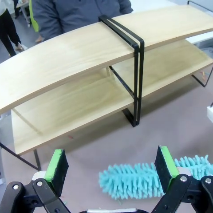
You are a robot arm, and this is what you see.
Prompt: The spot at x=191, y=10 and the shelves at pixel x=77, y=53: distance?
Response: 466 millimetres

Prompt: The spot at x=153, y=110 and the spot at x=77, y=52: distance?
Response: 404 millimetres

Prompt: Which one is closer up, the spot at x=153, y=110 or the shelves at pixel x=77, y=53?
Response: the shelves at pixel x=77, y=53

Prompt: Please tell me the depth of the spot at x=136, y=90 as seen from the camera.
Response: 443 millimetres

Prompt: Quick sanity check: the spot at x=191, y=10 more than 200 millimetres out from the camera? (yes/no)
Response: yes

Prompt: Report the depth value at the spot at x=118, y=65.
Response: 584 millimetres

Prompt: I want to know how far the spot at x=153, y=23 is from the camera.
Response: 410 millimetres

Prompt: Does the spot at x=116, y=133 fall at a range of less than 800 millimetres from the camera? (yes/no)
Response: yes

